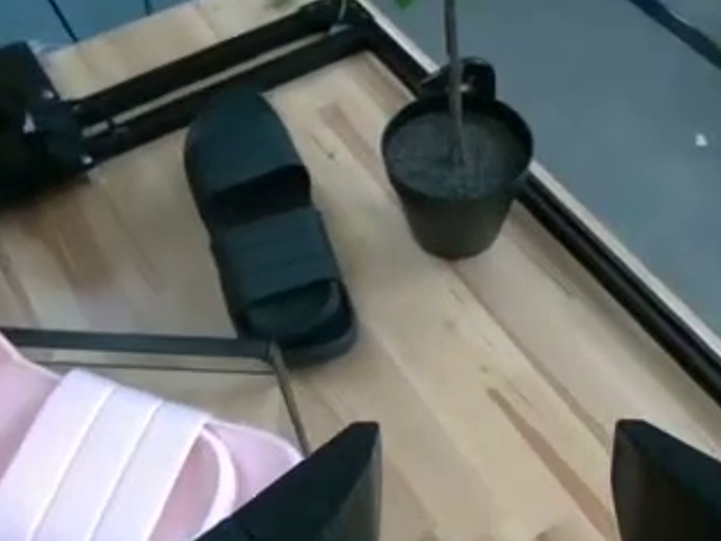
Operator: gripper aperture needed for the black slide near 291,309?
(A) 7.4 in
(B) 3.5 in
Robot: B
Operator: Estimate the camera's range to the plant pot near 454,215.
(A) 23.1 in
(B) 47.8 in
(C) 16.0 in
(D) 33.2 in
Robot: A
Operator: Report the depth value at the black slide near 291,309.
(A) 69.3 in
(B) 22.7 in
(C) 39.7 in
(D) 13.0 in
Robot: B
